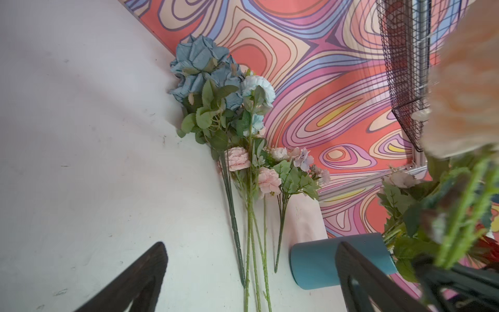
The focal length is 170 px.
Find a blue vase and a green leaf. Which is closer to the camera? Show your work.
Blue vase: pixel (312, 261), depth ≈ 41.1 cm
Green leaf: pixel (189, 120), depth ≈ 28.5 cm
Compare the depths: 28.5 < 41.1
Closer: green leaf
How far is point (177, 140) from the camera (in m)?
0.30
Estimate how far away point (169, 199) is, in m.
0.25
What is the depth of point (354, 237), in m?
0.39
